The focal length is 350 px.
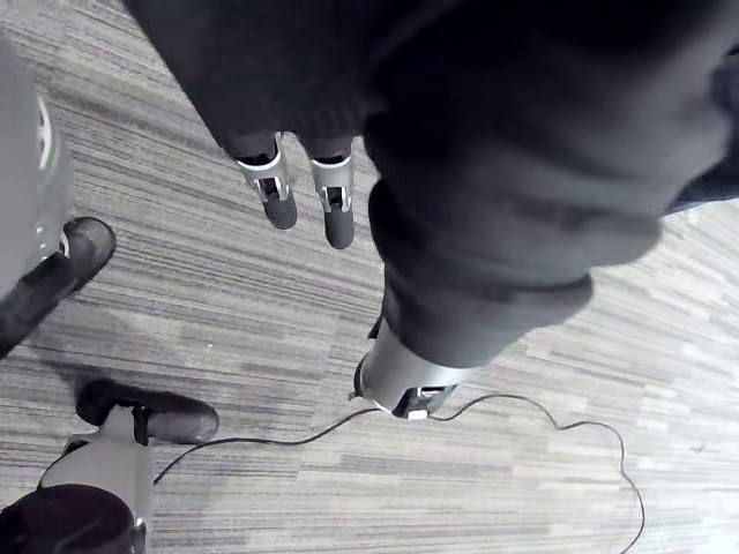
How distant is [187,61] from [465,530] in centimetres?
96.7

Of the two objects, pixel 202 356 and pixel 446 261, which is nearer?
pixel 446 261

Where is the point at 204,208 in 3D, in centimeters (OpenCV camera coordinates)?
(-26.2, -12.1, 52.1)

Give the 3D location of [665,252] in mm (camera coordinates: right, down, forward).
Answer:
(801, -106, 982)

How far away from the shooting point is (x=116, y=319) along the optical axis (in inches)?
19.65

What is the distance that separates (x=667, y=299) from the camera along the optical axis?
100.6cm

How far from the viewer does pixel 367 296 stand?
637mm

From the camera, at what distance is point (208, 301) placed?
0.540 m

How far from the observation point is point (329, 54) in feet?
0.207

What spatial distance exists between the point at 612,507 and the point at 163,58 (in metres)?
1.334

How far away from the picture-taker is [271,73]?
7.2cm

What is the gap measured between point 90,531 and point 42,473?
36.0cm

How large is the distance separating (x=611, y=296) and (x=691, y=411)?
559 mm

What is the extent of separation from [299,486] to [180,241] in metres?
0.470

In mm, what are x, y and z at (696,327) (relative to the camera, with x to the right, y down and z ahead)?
(971, 115, 1071)

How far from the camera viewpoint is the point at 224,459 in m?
0.580

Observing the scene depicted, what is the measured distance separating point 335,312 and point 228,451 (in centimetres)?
29.0

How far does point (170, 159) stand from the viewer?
1.631ft

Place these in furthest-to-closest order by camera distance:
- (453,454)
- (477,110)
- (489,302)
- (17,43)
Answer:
(453,454) > (17,43) > (489,302) > (477,110)

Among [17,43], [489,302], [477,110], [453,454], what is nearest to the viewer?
[477,110]

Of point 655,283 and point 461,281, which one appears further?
point 655,283

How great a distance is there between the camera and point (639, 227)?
6.4 centimetres

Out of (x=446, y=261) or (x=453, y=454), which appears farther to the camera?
(x=453, y=454)
